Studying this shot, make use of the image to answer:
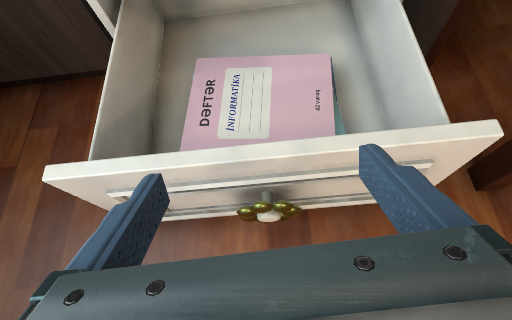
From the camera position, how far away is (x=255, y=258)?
2.90 inches

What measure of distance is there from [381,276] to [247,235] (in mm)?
370

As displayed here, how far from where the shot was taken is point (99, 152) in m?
0.32

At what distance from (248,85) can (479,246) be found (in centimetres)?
37.7

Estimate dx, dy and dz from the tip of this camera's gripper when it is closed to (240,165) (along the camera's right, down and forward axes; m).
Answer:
(-0.016, -0.004, 0.082)

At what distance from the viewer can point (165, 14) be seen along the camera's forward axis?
55.6cm

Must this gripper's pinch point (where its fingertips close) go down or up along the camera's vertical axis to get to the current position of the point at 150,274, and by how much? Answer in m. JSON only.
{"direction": "down", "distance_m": 0.021}

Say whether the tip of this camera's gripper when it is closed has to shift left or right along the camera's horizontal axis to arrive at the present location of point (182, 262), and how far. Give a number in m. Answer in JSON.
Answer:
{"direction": "left", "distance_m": 0.022}

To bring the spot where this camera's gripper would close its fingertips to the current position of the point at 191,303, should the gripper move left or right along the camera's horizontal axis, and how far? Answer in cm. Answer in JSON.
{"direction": "left", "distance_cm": 1.7}

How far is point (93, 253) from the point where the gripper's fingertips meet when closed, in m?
0.09

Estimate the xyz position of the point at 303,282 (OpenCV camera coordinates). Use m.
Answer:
(0.011, 0.028, 0.065)

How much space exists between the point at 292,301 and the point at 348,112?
1.353 feet

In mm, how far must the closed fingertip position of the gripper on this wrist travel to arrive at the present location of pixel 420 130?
152

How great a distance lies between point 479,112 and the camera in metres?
0.46

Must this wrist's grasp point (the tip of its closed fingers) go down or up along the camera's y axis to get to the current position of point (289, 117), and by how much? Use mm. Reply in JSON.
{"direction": "up", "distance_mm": 66}

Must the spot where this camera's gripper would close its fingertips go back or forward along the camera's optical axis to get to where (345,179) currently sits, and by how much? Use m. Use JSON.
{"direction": "forward", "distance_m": 0.118}

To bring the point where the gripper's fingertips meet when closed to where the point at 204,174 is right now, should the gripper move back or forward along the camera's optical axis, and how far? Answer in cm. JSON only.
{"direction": "forward", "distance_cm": 9.6}

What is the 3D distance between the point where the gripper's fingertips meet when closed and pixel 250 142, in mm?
214

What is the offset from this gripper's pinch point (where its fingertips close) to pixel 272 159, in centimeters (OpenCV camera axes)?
(1.1, -0.9, 7.5)

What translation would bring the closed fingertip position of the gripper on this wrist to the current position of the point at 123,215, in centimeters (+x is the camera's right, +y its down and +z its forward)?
(-6.1, 1.6, -3.9)
